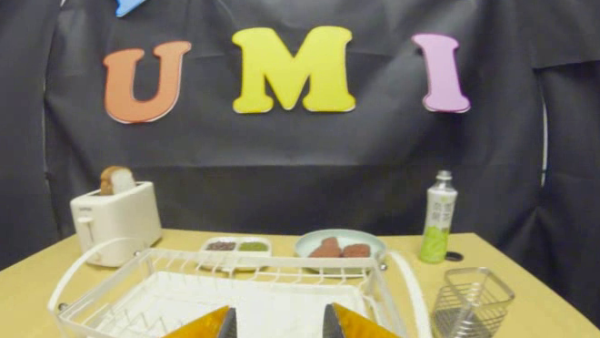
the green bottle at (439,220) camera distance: 53 cm
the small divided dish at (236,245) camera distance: 63 cm
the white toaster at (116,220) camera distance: 47 cm
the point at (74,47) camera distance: 75 cm
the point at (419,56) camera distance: 80 cm
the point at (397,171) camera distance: 82 cm
